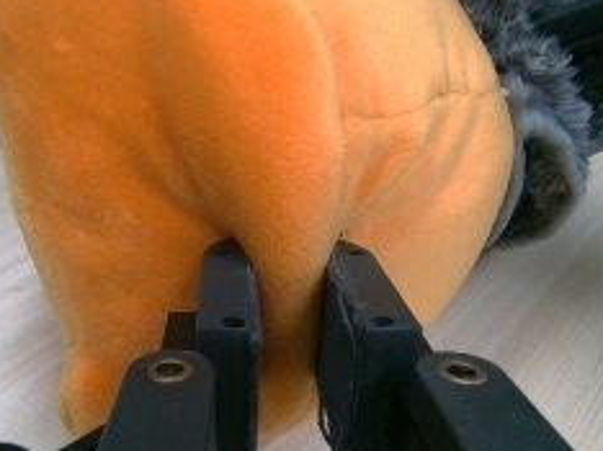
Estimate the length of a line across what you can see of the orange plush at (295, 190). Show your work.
True span: about 10.1 cm
Opposite edges: (14, 190), (503, 190)
Apparent span = 503 - 14 = 489 px
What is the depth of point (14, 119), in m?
0.095
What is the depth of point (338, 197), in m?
0.090
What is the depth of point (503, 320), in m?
0.198
